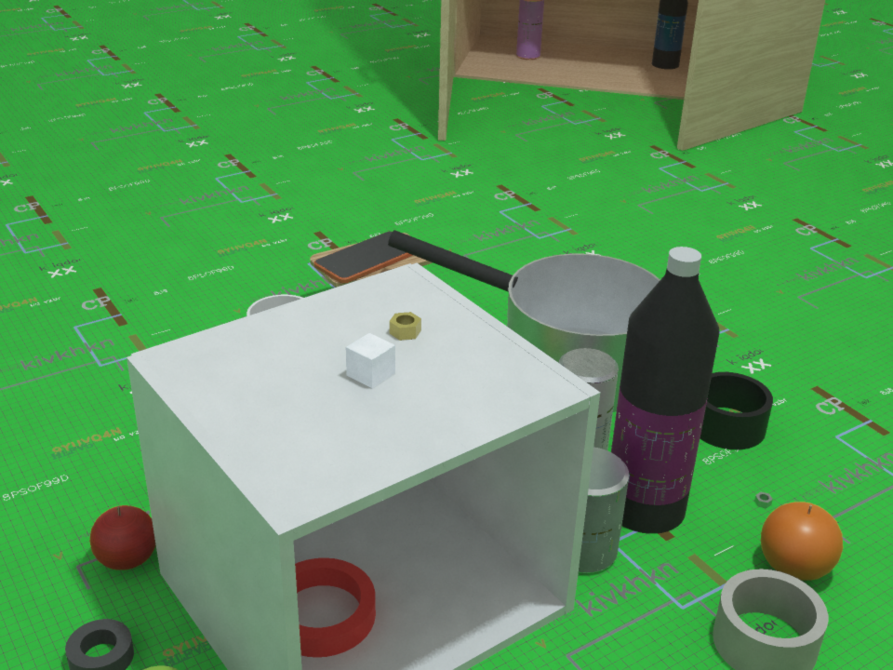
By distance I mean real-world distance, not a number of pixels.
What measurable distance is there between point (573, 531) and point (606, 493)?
6.5cm

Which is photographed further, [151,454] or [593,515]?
[593,515]

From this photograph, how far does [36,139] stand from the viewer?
2008 mm

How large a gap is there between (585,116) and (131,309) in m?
1.04

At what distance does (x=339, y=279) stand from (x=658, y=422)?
1.701ft

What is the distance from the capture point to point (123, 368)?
4.592ft

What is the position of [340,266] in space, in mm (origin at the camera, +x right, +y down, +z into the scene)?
(-140, -91, 1463)

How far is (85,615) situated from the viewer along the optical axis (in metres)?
1.05

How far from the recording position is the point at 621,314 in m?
1.47

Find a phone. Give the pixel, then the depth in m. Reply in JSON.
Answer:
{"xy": [360, 259], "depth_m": 1.481}

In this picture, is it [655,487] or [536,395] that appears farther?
[655,487]

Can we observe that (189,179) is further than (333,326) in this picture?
Yes

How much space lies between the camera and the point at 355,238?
1.71 metres

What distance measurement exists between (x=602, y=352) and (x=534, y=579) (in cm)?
28.0

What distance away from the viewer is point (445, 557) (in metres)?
1.11

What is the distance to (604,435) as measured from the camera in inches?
48.85

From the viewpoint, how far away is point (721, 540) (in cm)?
116.0

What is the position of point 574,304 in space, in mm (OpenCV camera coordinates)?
(172, -41, 1482)
